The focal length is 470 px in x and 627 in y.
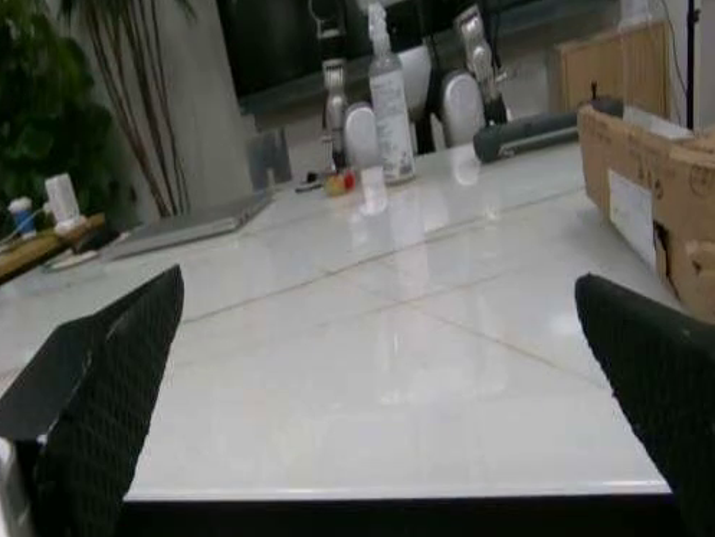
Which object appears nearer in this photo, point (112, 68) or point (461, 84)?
point (461, 84)

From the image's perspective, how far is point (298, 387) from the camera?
1.089 ft

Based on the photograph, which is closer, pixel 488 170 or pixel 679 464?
pixel 679 464

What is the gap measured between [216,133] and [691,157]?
2785 millimetres

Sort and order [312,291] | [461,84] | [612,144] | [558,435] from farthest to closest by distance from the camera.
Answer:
[461,84], [312,291], [612,144], [558,435]

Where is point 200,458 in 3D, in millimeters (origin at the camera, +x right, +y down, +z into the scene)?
(-100, 91, 290)

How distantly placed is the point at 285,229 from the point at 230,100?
2.205 meters

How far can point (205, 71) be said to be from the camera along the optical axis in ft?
8.899

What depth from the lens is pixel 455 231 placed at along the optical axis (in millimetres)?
522

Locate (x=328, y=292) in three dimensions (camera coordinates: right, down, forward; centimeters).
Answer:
(-2.9, 1.9, 46.7)

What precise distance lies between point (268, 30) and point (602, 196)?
2336 millimetres

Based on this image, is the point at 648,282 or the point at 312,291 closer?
the point at 648,282

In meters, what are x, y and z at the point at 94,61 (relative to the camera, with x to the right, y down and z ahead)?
(-1.545, -0.911, 2.651)

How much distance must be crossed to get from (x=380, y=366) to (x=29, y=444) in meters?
0.275

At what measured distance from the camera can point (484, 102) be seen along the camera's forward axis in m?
1.079

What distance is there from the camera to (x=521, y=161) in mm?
701

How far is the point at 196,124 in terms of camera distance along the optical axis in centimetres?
281.1

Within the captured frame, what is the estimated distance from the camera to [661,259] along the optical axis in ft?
1.029

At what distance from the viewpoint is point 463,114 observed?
1048 millimetres

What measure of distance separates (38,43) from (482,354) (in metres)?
2.979

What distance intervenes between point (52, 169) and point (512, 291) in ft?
9.231

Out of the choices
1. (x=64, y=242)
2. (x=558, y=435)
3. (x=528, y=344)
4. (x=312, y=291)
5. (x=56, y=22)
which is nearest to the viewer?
(x=558, y=435)

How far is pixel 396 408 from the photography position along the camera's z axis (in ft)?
0.939
